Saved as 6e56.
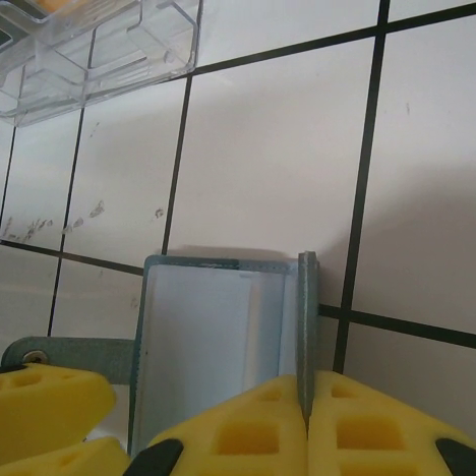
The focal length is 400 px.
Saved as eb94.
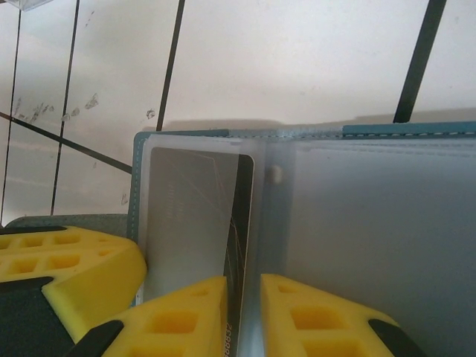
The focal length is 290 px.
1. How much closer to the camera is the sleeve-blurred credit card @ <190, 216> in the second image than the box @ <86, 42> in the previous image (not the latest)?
14.1 centimetres.
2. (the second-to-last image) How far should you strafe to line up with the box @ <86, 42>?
13.6 centimetres to the left.
